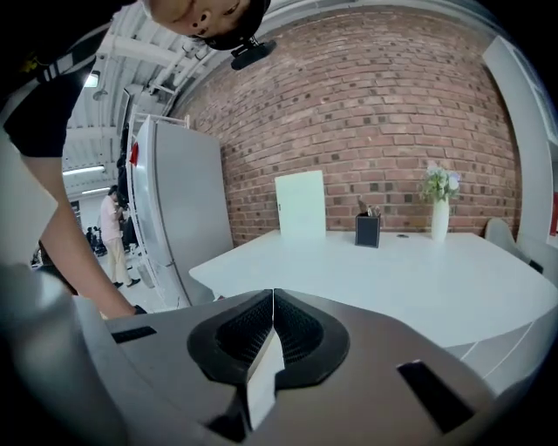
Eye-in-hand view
distance camera to the spot at (x=319, y=125) (millimetres)	621
the pen holder at (x=367, y=230) depth from viewpoint (millimetres)	433
greater camera distance (the spot at (x=278, y=280), the spot at (x=366, y=247))	spot at (x=366, y=247)
depth to the spot at (x=321, y=122) (millimetres)	611
lens-to-spot at (x=325, y=280) distance (millimetres)	314
